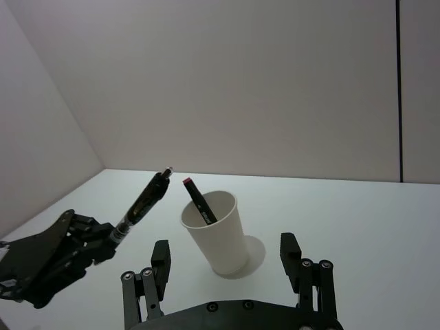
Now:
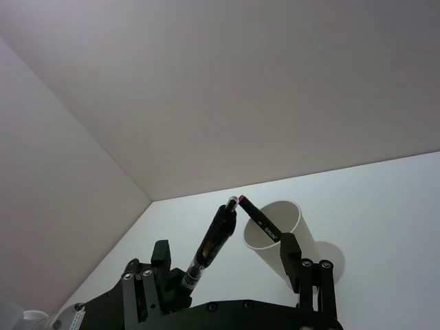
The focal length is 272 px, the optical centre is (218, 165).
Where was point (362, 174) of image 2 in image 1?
[300, 186]
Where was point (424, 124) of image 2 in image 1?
[358, 154]
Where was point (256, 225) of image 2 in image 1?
[195, 208]
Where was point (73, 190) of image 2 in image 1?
[21, 137]
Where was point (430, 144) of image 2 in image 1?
[359, 173]
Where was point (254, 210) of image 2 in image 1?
[197, 193]
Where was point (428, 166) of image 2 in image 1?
[352, 190]
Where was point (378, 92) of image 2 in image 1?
[329, 117]
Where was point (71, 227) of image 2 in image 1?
[10, 174]
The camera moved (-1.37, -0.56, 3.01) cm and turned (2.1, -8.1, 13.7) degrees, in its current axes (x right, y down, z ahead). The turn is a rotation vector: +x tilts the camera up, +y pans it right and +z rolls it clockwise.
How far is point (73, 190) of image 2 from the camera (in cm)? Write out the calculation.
In image 1: (21, 137)
Lens distortion: small
With the camera's turn undone = (21, 137) rotated by (-2.1, 8.1, -13.7) degrees = (74, 188)
Disparity in y = 188 - 190 = -2 px, too small to triangulate
Estimated depth: about 86.5 cm
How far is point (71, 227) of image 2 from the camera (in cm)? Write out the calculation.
In image 1: (10, 174)
Lens distortion: small
With the camera's turn undone = (10, 174) rotated by (-2.1, 8.1, -13.7) degrees = (72, 223)
Disparity in y = 223 - 227 = -4 px, too small to triangulate
Estimated depth: about 84.3 cm
